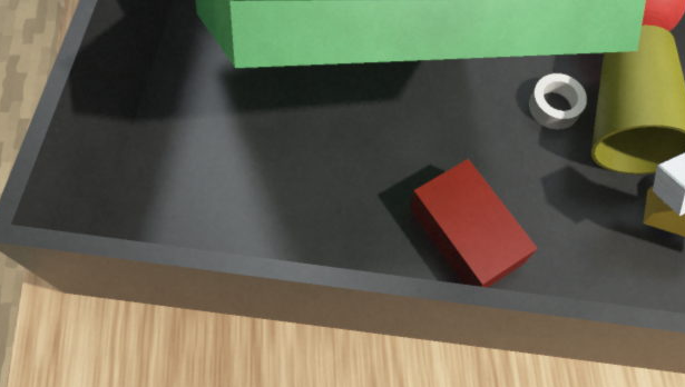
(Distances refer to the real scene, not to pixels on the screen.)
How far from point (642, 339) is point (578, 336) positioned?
4.0 cm

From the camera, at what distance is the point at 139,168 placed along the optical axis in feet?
1.800

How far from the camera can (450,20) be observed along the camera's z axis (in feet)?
1.113

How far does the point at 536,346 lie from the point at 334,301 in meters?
0.160

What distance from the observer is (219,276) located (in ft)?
1.310

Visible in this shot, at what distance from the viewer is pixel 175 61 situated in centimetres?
59.3

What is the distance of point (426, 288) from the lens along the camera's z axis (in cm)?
38.5

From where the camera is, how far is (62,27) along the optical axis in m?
0.612

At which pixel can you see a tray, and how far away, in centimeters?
(410,22), 33.4 centimeters

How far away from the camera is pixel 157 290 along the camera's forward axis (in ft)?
1.503

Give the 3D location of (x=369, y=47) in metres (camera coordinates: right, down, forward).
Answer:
(0.014, -0.077, 0.333)

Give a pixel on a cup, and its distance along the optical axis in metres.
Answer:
[641, 102], 0.486 metres

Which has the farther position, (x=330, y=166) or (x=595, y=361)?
(x=330, y=166)

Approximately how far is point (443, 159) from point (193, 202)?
0.216 metres

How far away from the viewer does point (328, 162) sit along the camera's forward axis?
21.69 inches

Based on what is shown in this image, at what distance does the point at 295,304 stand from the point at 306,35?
196 mm

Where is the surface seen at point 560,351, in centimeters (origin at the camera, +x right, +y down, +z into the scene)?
(16.5, 12.0, 46.6)
